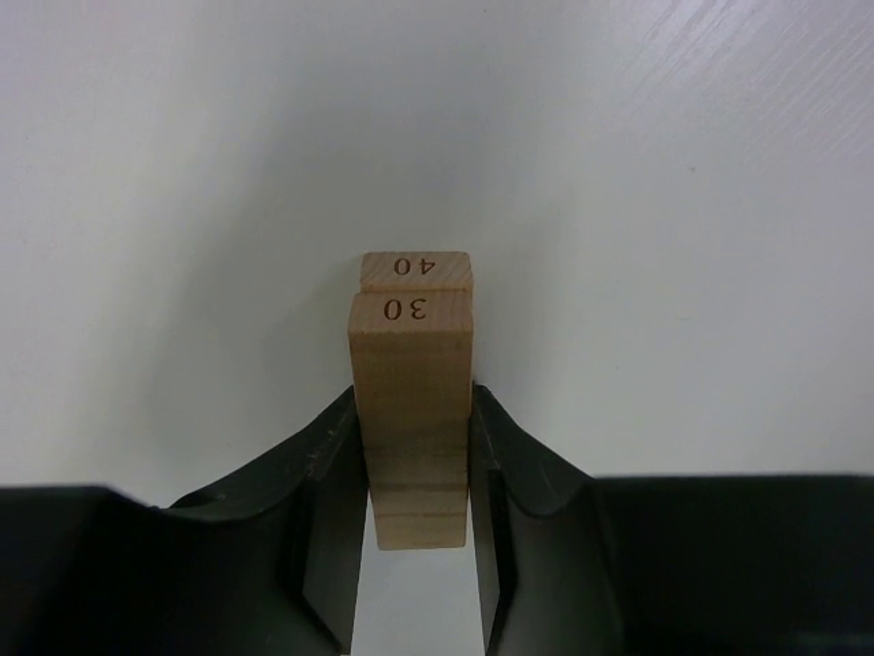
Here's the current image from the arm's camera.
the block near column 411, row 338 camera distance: 0.10 meters.
